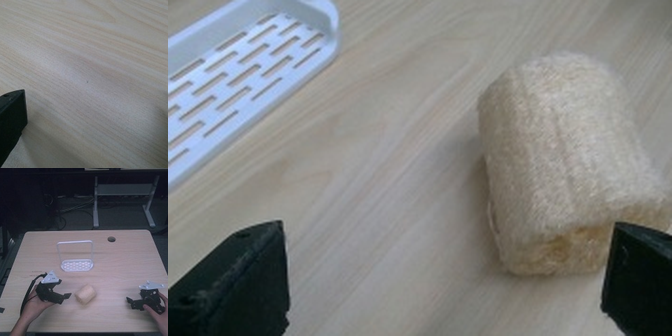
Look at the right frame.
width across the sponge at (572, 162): 2in.
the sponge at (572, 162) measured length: 3in.
